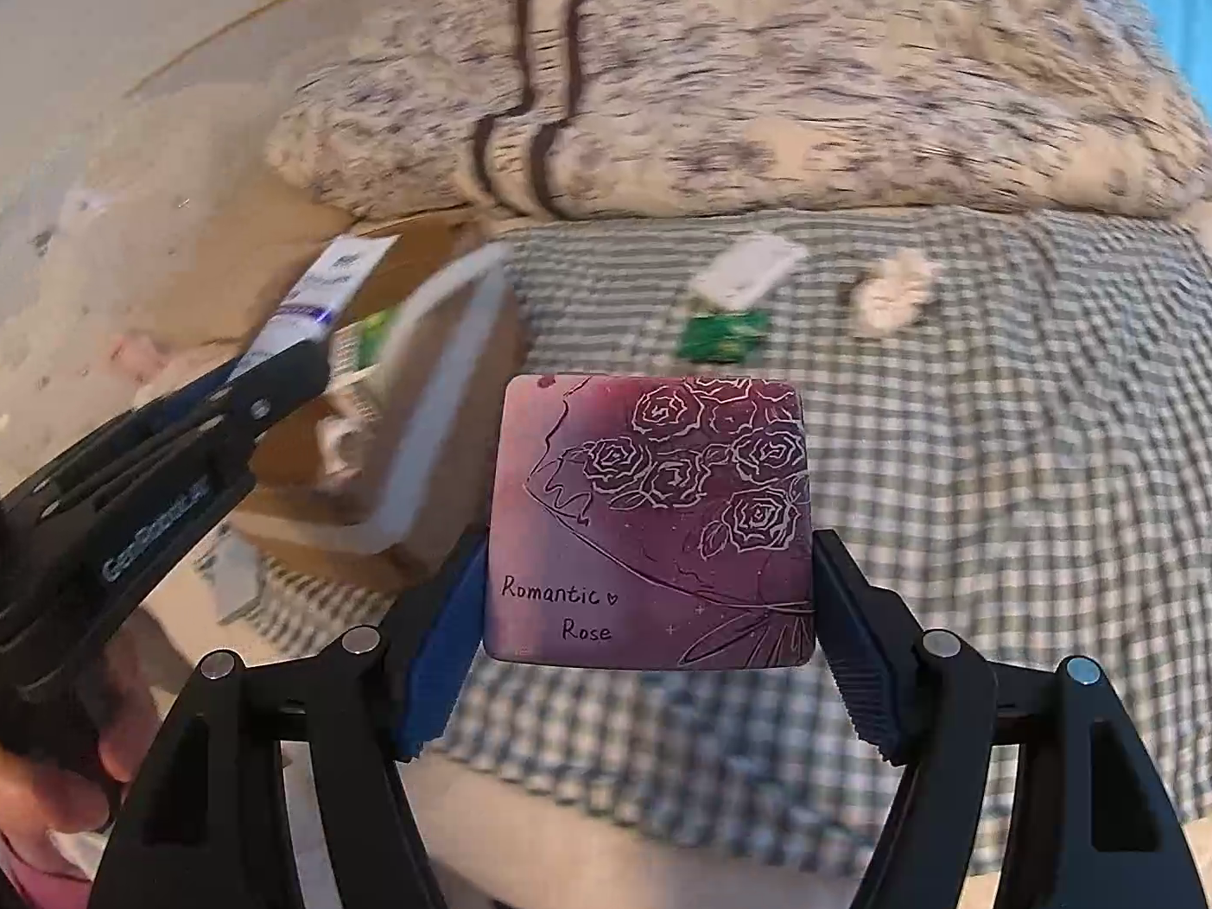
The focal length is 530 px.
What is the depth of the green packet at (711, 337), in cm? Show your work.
Actual span ≈ 7.0 cm
Edges: (680, 340), (766, 334)
Apparent span = √((766 - 680)² + (340 - 334)²) = 86 px
Distance = focal length · actual span / apparent span = 530 · 7.0 / 86 = 43.1 cm
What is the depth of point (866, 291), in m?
0.37
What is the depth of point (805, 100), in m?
0.50
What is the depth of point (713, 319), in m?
0.46
